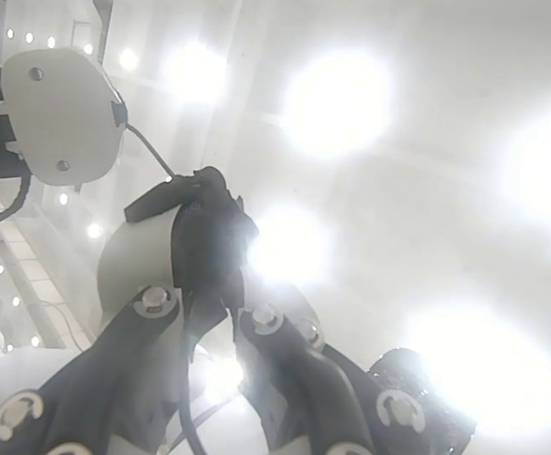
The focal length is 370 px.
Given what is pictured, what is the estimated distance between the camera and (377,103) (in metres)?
4.902

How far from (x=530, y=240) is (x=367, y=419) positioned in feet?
17.465

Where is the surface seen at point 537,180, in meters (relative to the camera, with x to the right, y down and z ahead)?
(2.714, -0.517, 4.499)

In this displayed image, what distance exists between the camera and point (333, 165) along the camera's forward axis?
16.881ft

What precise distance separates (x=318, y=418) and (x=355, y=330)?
212.85 inches

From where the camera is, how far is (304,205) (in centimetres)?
529.8

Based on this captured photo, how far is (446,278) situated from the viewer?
16.203ft

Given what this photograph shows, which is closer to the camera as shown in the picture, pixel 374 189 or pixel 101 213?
pixel 374 189

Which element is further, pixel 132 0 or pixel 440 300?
pixel 132 0

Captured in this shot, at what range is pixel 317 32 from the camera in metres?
5.080

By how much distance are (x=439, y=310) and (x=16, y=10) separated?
795.0 cm

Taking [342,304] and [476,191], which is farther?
[342,304]

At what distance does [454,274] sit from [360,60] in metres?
2.863

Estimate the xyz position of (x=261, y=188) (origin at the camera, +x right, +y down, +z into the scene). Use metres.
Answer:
(-0.256, -0.577, 5.501)

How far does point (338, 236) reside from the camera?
5.193m

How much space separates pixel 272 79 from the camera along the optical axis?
5.327m

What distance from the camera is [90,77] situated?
146 millimetres
